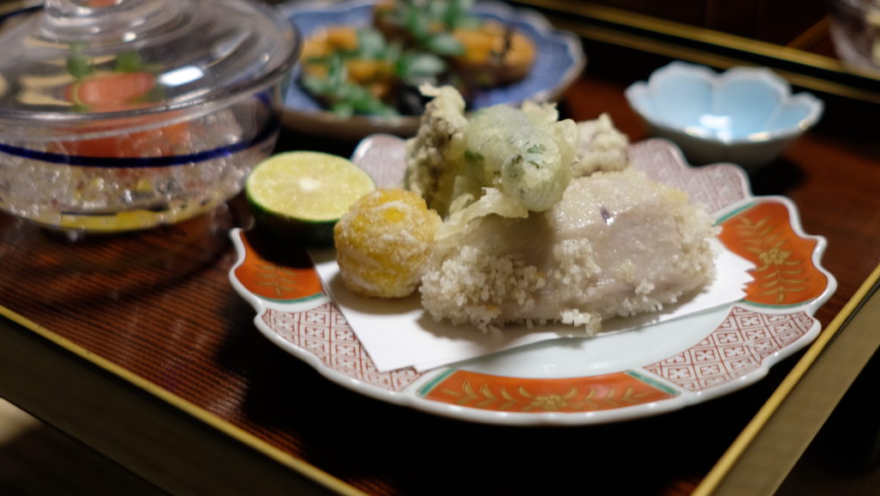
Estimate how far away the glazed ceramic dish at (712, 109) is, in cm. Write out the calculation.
Opposite edges: (625, 94), (823, 111)
Physical size ≈ 9.1 cm
Size in the image = √((823 - 625)² + (111 - 94)²) = 199 px
Focal length ≈ 1250 px
Depth = focal length · physical size / size in the image = 1250 · 9.1 / 199 = 57.2 cm
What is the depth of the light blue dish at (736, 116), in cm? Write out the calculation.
Opposite edges: (625, 96), (822, 112)
Physical size ≈ 9.1 cm
Size in the image = √((822 - 625)² + (112 - 96)²) = 198 px
Depth = focal length · physical size / size in the image = 1250 · 9.1 / 198 = 57.4 cm
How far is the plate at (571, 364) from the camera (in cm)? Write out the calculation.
Opposite edges: (290, 354), (818, 237)
Physical size ≈ 19.7 cm
Size in the image = √((818 - 290)² + (354 - 237)²) = 541 px
Depth = focal length · physical size / size in the image = 1250 · 19.7 / 541 = 45.5 cm
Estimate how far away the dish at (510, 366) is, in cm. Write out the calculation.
Opposite edges: (300, 359), (826, 241)
Physical size ≈ 19.6 cm
Size in the image = √((826 - 300)² + (359 - 241)²) = 539 px
Depth = focal length · physical size / size in the image = 1250 · 19.6 / 539 = 45.5 cm
